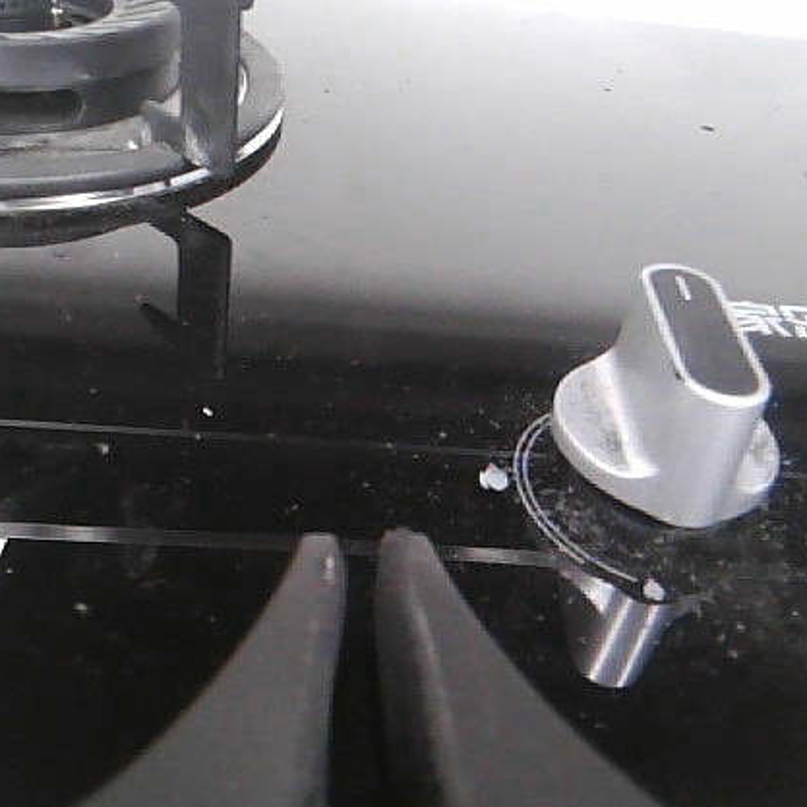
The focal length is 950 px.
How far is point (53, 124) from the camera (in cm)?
28.6
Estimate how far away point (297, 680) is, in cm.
8.0
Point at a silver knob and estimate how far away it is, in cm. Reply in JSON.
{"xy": [660, 420], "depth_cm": 16.9}
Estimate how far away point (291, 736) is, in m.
0.071
